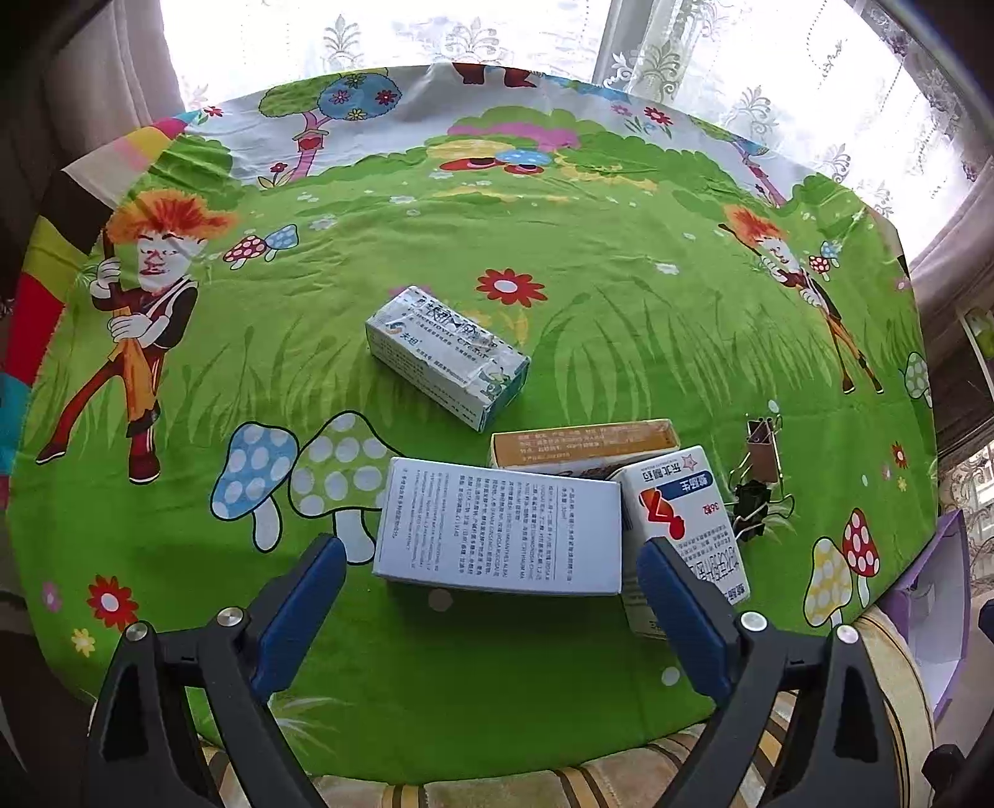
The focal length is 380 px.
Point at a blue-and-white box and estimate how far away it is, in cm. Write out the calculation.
Position in the image: (448, 355)
Opposite edges: (419, 389), (469, 319)
Size in the image = sqrt((469 - 419)^2 + (389 - 319)^2) = 86 px
True size: about 3.9 cm
Distance from the camera = focal length * true size / size in the image = 380 * 3.9 / 86 = 17.2 cm
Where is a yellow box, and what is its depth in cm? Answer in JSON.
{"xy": [584, 442], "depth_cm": 14.5}
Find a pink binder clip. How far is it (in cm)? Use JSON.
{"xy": [763, 457], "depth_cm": 16.1}
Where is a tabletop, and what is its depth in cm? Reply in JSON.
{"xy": [560, 324], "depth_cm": 20.9}
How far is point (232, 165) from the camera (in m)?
0.25
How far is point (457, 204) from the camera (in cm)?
25.4
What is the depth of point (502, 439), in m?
0.14
